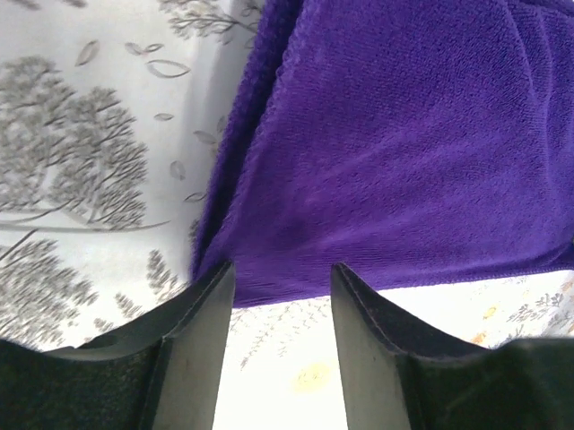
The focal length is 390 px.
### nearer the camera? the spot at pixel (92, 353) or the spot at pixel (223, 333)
the spot at pixel (92, 353)

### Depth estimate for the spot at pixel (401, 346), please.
roughly 7.1 centimeters

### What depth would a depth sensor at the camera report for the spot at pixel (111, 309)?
roughly 14.0 centimeters

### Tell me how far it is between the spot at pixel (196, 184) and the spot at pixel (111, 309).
roughly 5.6 centimeters

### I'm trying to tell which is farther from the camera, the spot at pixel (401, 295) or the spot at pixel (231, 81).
the spot at pixel (401, 295)

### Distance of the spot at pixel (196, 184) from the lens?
roughly 13.3 centimeters

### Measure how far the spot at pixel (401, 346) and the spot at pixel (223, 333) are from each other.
roughly 7.3 centimeters

